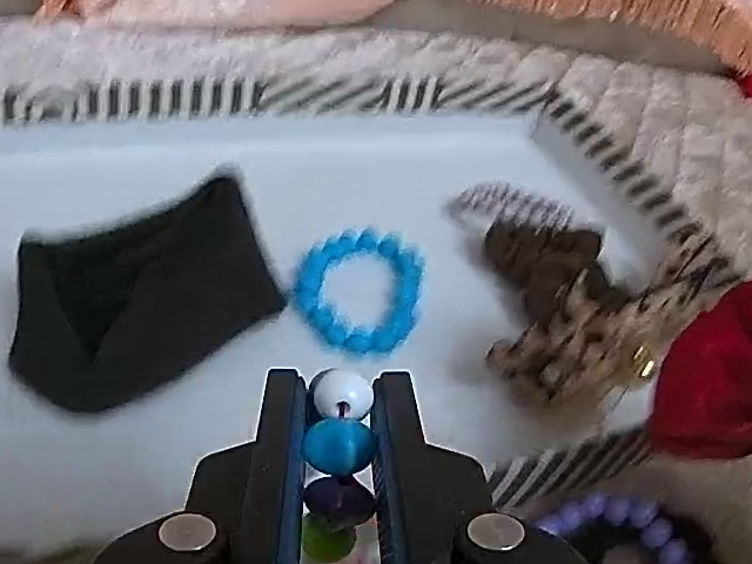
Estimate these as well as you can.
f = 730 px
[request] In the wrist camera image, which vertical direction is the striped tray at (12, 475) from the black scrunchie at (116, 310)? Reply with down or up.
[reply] down
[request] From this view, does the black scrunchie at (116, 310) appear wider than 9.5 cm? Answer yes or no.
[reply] no
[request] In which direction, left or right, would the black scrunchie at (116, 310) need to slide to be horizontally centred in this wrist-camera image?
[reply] right
